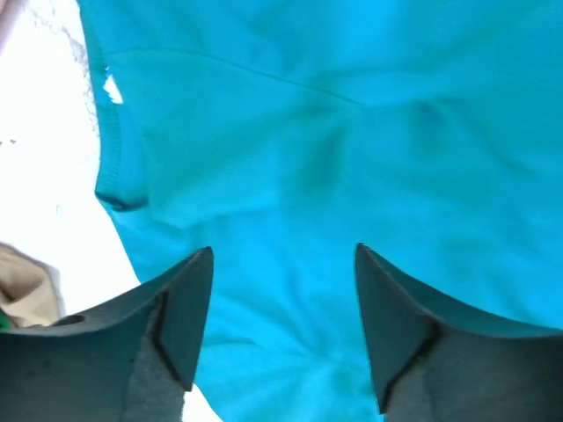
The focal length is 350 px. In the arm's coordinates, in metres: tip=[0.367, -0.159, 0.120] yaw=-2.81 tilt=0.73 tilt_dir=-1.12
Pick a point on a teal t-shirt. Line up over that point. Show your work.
Teal t-shirt: at (282, 134)
Going straight down, the gripper lands at: (298, 217)
Offset right in the picture ≈ -0.011 m
Offset up in the picture ≈ 0.057 m
Picture right, in the arm's axes = (cos(yaw), sin(yaw)) = (cos(-2.81), sin(-2.81)) = (-0.946, -0.326)
Picture up, in the arm's axes = (-sin(yaw), cos(yaw)) = (0.326, -0.946)
Move = offset right × picture right + offset up × picture up = -0.011 × (-0.946, -0.326) + 0.057 × (0.326, -0.946) = (0.029, -0.050) m
Goal = tip + move = (0.367, -0.159) + (0.029, -0.050) = (0.396, -0.209) m
Distance to move = √(0.029² + (-0.050)²) = 0.058 m
Lined up before moving (within 0.02 m)? 0.058 ≥ 0.02, so no
